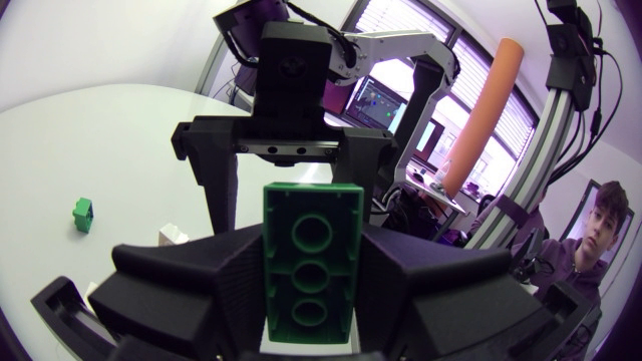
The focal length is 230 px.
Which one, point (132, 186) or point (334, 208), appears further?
point (132, 186)

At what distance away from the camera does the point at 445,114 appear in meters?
2.308

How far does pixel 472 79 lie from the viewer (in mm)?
2121

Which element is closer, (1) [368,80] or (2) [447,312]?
(2) [447,312]

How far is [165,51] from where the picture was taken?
0.776 meters

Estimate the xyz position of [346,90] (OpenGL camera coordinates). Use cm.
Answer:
(27.0, 54.3, -163.5)

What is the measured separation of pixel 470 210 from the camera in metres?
2.470

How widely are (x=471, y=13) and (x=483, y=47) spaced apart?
1.822 ft

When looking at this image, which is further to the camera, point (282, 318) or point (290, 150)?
point (290, 150)

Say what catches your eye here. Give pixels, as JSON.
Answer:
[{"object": "green end brick", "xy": [312, 266]}, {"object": "small green brick", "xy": [82, 213]}]

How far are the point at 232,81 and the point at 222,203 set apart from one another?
1521 millimetres

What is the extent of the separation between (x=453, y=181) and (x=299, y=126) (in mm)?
2166

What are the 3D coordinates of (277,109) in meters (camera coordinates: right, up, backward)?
(-0.022, 0.035, -0.146)

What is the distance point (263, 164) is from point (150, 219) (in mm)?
368

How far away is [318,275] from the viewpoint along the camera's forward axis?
83mm

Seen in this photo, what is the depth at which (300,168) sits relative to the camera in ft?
2.346

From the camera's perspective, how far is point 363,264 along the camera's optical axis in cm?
7.3

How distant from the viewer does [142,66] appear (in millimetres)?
687
